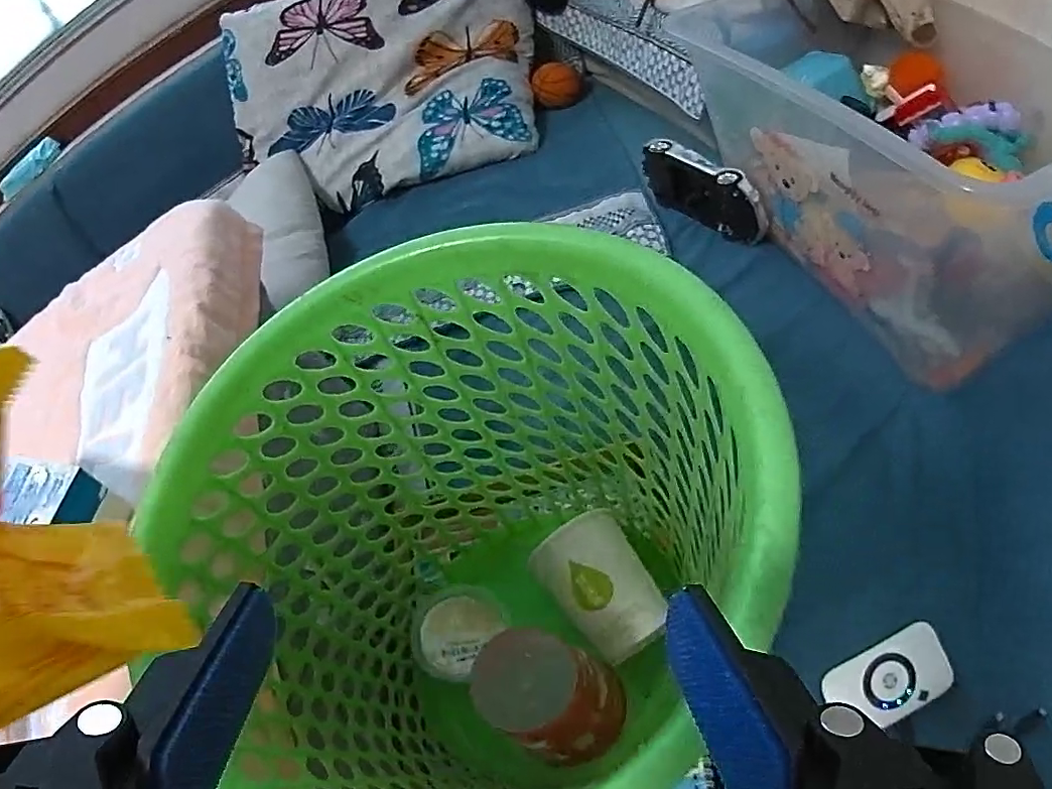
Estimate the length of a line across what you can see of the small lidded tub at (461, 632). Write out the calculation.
Real size ≈ 6.7 cm
Edge pixels: (423, 668), (482, 588)
Size in pixels = sqrt((482 - 423)^2 + (668 - 588)^2) = 99 px
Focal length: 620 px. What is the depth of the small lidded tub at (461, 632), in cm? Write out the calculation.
Depth = focal length * real size / size in pixels = 620 * 6.7 / 99 = 42.0 cm
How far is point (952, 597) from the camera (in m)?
0.350
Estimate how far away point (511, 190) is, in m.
0.881
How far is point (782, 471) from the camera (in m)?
0.165
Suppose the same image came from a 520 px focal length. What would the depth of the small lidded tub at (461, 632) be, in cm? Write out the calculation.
Depth = focal length * real size / size in pixels = 520 * 6.7 / 99 = 35.2 cm
